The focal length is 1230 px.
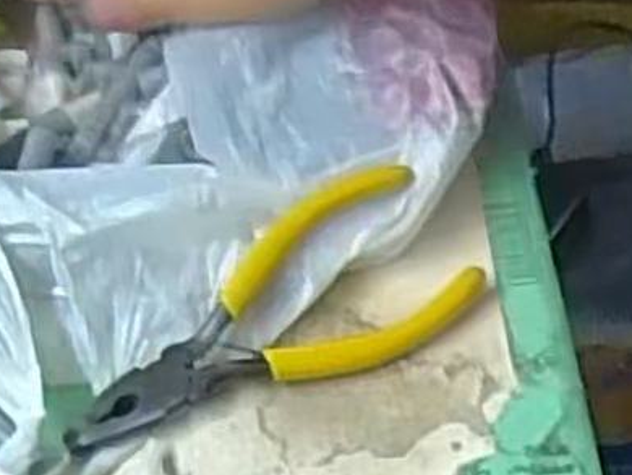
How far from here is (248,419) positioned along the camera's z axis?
31.3cm

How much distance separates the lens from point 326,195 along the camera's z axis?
331 mm

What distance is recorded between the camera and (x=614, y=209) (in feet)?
2.44

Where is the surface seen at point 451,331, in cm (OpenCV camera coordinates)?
(3.5, 2.5, 32.5)

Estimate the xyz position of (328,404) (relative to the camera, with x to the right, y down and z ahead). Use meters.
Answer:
(0.003, 0.043, 0.315)

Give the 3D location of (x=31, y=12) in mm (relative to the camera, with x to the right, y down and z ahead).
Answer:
(-95, -75, 405)

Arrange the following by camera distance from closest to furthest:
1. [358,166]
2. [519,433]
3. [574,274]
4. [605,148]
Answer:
[519,433] → [358,166] → [574,274] → [605,148]

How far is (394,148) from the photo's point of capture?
33.9cm

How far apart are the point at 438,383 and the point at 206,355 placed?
60 millimetres

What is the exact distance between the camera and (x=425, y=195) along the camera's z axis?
0.34 meters

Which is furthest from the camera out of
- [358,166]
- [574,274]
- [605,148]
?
[605,148]

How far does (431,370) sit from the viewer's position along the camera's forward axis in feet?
1.05

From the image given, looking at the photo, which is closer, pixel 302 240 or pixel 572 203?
pixel 302 240

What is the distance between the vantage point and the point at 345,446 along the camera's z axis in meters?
0.31

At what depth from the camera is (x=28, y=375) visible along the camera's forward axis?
0.994ft

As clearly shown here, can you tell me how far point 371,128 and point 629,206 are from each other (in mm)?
436

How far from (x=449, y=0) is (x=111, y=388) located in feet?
0.51

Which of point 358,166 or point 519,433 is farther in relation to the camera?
point 358,166

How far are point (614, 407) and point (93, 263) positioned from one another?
0.45 meters

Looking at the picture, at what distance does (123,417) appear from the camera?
30.4 cm

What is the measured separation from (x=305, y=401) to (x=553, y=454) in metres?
0.06

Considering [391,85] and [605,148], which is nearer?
[391,85]
